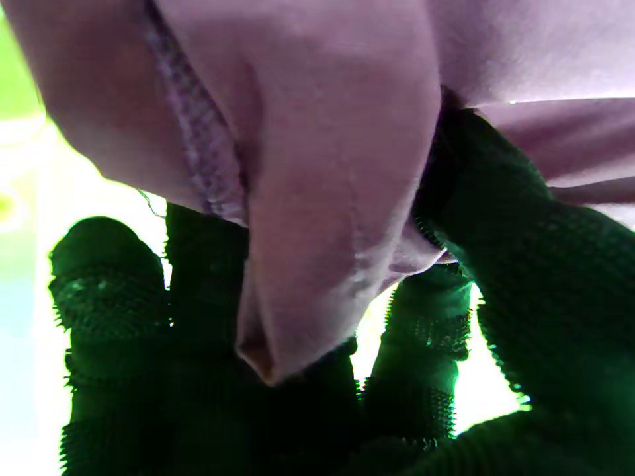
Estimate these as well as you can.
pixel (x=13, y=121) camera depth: 33.2 centimeters
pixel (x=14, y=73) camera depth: 32.9 centimeters
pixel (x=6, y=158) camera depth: 32.8 centimeters
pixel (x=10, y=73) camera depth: 32.7 centimeters
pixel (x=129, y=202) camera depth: 37.2 centimeters
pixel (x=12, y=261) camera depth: 31.0 centimeters
